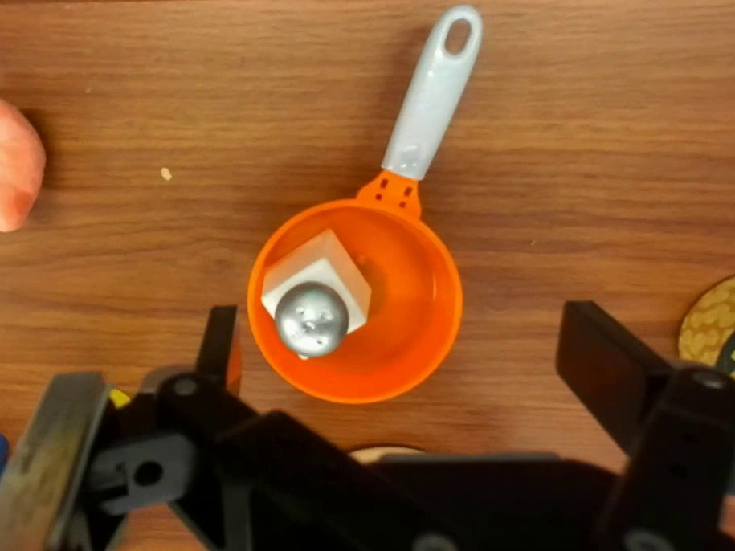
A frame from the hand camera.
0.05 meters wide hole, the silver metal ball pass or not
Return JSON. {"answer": true}
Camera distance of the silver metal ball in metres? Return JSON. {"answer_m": 0.197}
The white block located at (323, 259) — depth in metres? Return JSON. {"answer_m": 0.214}
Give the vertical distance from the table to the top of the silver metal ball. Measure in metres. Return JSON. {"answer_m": 0.083}
